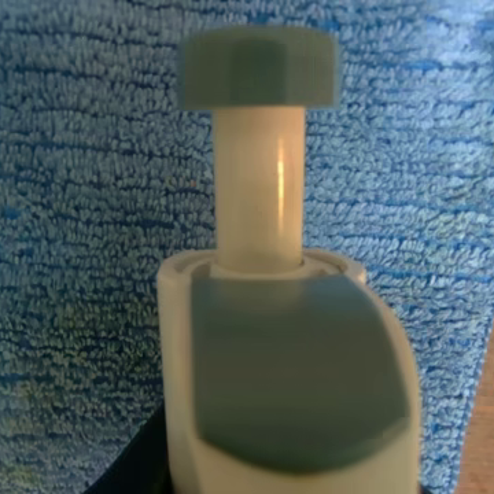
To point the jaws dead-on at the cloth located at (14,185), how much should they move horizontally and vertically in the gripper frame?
Left: 4.8 centimeters, then up: 4.6 centimeters
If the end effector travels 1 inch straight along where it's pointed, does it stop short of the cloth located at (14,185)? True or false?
False
